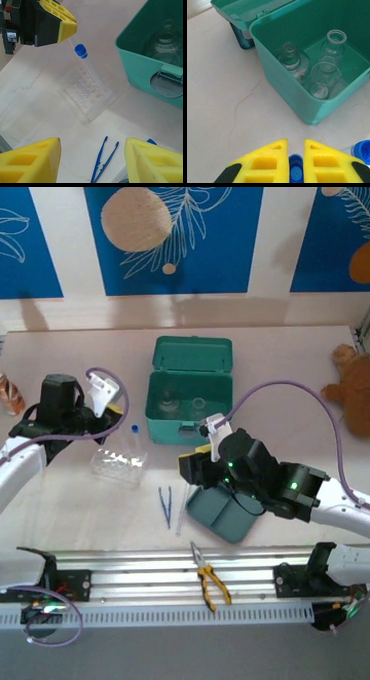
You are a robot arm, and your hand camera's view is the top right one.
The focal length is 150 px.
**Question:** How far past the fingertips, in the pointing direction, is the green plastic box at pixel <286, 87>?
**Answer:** Roughly 12.6 cm.

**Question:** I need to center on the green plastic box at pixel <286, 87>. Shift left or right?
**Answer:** Should be left.

